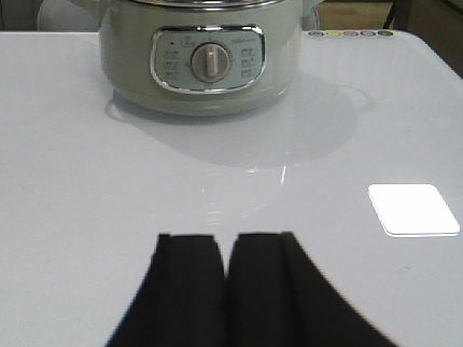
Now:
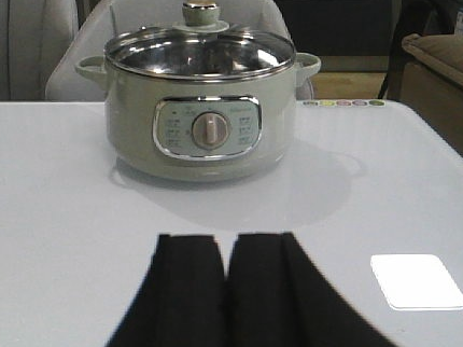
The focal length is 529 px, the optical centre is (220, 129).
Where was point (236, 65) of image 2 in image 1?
out of view
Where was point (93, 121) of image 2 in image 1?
[87, 51]
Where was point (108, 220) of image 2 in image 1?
[105, 155]
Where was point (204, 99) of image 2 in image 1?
[204, 29]
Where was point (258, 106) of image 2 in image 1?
[262, 36]
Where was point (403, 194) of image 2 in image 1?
[411, 129]
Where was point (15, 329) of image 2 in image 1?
[11, 266]
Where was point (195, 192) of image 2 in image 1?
[195, 127]
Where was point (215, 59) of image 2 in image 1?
out of view
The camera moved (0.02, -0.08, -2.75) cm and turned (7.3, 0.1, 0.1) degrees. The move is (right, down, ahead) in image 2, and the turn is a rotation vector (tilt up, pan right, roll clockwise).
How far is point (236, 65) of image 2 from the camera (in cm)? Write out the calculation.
Same point in image 1: out of view, so can't triangulate
Estimated depth ≈ 60.0 cm
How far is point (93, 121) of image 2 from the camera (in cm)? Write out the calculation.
Same point in image 1: (87, 51)
Lens distortion: small
With the camera's turn undone = (87, 51) rotated by (-7.3, -0.1, -0.1) degrees = (87, 119)
Disparity in x = 87 − 93 = -6 px, too small to triangulate
Estimated depth ≈ 81.2 cm
